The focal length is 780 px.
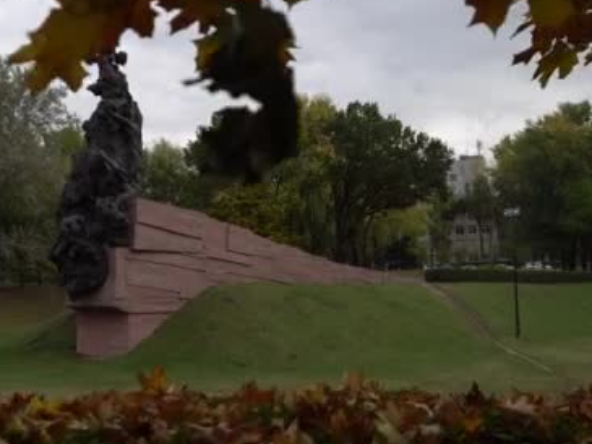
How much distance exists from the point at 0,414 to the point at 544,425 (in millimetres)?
2250

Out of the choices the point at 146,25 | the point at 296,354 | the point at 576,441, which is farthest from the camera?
the point at 296,354

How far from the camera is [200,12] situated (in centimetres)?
119

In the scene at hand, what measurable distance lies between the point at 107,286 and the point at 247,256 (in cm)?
482

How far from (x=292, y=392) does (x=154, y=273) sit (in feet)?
51.1

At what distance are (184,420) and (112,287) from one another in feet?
49.6

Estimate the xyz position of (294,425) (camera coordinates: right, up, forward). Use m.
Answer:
(-0.01, -0.68, 2.60)

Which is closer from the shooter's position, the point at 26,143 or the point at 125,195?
the point at 125,195

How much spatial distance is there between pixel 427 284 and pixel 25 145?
1921cm

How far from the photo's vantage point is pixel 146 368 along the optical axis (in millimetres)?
16339

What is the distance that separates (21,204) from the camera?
37.9 m

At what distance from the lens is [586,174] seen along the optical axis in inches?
1961

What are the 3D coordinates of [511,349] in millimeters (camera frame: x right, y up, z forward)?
(5271, -3135, 19711)

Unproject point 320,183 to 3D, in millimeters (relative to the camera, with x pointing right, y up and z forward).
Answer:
(1217, 1952, 40145)

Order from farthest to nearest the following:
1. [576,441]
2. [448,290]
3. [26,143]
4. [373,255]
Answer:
[373,255], [26,143], [448,290], [576,441]

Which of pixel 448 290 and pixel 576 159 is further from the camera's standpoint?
pixel 576 159

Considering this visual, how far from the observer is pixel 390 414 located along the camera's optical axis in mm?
3128

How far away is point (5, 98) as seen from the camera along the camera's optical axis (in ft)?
110

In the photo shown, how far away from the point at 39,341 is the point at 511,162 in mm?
40557

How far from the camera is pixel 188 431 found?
2918 mm

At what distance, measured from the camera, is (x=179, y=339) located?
57.9 feet

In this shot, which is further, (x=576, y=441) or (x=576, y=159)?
(x=576, y=159)

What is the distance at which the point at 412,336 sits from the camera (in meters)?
19.7
